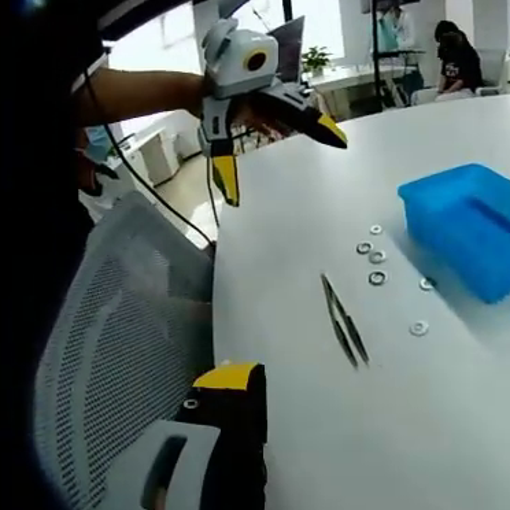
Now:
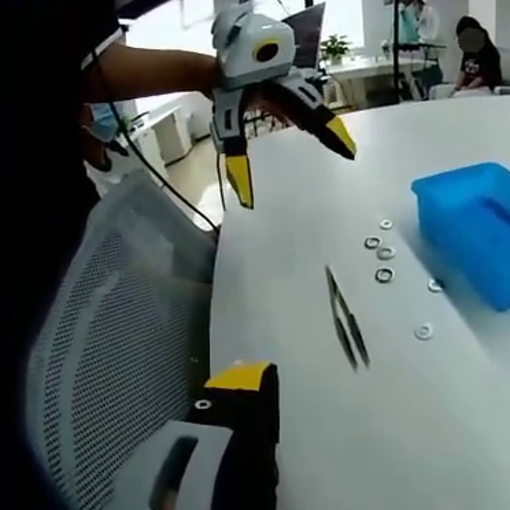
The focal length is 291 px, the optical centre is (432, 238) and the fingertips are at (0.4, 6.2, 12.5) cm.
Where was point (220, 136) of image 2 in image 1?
[208, 139]
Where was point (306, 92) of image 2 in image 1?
[292, 97]
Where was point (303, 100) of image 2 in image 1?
[291, 103]
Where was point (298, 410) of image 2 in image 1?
[294, 412]
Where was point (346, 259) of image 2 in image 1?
[339, 266]
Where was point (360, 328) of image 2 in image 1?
[357, 329]
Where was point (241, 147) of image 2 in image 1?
[228, 149]
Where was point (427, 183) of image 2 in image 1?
[412, 187]
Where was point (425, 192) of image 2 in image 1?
[412, 196]
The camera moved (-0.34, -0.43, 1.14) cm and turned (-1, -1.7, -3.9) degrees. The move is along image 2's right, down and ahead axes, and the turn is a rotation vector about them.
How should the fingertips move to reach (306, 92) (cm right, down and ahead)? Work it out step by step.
Same point in image 1: (292, 97)
Lens distortion: too large to triangulate
Estimated depth ≈ 24.0 cm
Right of the camera ≈ -12.4 cm
Down from the camera ≈ -14.4 cm
From the fingertips = (right, down, depth) − fingertips = (-12.4, -14.4, 24.0) − (0.4, 6.2, 12.5) = (-12.8, -20.6, 11.5) cm
Is that point where the fingertips would close? no
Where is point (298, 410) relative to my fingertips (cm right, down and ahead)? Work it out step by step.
Same point in image 1: (294, 412)
Lens distortion: too large to triangulate
Estimated depth ≈ 17.0 cm
Right of the camera ≈ -9.9 cm
Down from the camera ≈ 12.6 cm
From the fingertips = (right, down, depth) − fingertips = (-9.9, 12.6, 17.0) − (0.4, 6.2, 12.5) = (-10.3, 6.4, 4.5) cm
Is that point where the fingertips would close? no
